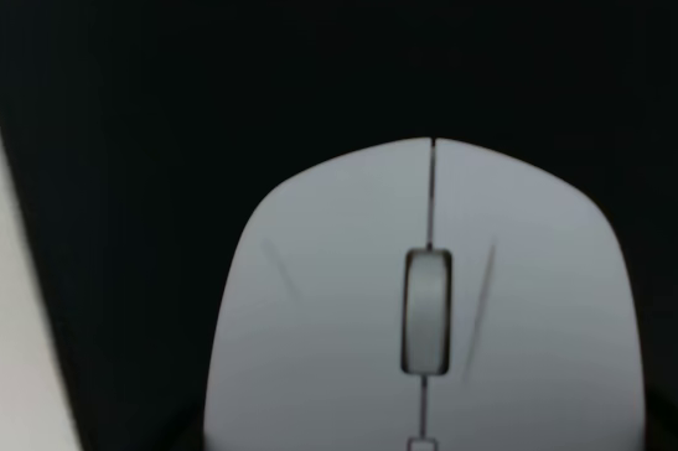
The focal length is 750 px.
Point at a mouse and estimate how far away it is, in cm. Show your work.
Pixel: (427, 352)
Edge pixels: (216, 330), (637, 330)
Size in the image = 637 - 216 = 421 px
Physical size ≈ 5.5 cm
Distance = focal length * physical size / size in the image = 750 * 5.5 / 421 = 9.8 cm
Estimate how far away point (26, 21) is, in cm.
14.8
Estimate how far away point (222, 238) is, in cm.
16.1
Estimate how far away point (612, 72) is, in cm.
16.7
